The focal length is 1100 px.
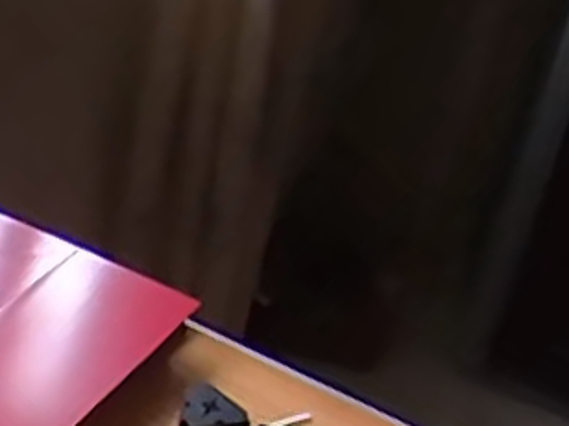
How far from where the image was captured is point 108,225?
1.860 meters

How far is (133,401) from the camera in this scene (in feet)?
1.998

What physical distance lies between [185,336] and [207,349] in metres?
0.018

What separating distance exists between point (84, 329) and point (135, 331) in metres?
0.034

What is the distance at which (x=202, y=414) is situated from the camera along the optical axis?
58.2 cm

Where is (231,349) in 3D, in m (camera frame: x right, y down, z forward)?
(-0.032, 0.082, 0.661)

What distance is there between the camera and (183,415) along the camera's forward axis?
0.582 metres

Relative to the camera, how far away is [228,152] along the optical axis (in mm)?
1784

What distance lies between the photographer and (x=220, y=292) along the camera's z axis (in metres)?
2.033

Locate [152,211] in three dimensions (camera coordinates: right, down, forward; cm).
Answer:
(-22.3, -0.4, 184.5)

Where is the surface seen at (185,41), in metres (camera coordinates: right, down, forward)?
(-0.145, -0.251, 1.612)

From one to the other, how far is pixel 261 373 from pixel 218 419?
7.6 cm

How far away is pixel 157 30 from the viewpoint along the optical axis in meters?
1.598

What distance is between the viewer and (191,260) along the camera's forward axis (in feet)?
6.435

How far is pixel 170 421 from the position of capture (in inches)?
22.99
